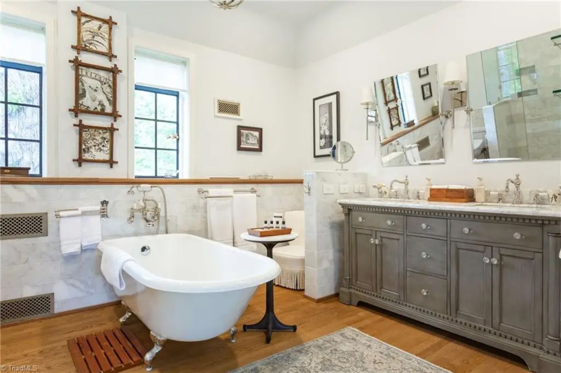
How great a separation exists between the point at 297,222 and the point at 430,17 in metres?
2.58

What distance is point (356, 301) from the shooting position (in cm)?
304

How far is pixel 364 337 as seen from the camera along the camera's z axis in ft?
7.83

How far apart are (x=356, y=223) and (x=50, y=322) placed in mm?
2750

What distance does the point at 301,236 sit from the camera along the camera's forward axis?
4.06 m

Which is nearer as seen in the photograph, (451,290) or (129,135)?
(451,290)

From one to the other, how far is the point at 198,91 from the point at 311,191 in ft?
6.09

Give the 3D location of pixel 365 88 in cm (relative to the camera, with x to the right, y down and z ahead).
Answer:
(92, -106, 353)

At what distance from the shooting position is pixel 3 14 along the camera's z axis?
9.34 feet

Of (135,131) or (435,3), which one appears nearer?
(435,3)

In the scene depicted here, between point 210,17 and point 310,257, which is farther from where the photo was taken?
point 210,17

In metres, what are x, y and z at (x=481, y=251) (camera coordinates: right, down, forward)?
(1.34, 0.43, 2.19)

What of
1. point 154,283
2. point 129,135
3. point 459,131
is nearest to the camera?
point 154,283

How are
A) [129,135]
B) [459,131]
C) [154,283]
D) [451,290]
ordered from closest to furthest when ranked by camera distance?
[154,283] → [451,290] → [459,131] → [129,135]

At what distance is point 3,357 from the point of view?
6.99 feet

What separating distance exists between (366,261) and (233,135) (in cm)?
225

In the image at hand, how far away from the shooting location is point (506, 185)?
2.53 meters

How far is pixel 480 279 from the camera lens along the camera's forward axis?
219 cm

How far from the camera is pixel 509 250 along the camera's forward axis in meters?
2.06

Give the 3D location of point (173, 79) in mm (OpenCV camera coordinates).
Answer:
(-1240, -1234, 3791)

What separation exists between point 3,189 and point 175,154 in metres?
1.62

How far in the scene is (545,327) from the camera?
1901mm

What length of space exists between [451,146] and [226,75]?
271 centimetres
